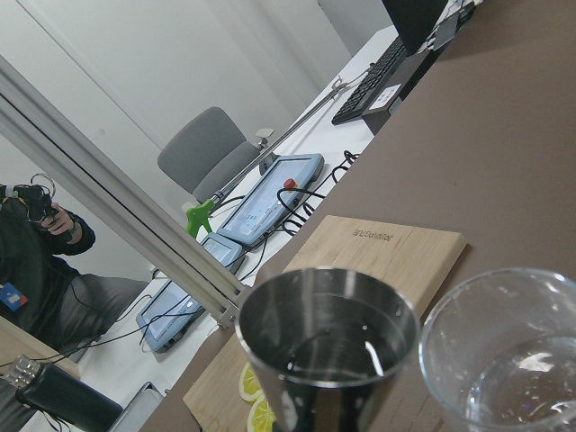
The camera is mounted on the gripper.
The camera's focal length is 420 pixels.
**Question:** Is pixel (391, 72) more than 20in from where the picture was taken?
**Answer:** yes

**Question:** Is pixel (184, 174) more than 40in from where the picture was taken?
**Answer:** yes

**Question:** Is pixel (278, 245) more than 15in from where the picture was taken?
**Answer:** yes

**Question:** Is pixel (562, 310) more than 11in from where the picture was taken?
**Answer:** no

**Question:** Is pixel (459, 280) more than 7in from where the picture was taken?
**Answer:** yes

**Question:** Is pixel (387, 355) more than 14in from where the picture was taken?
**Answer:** no

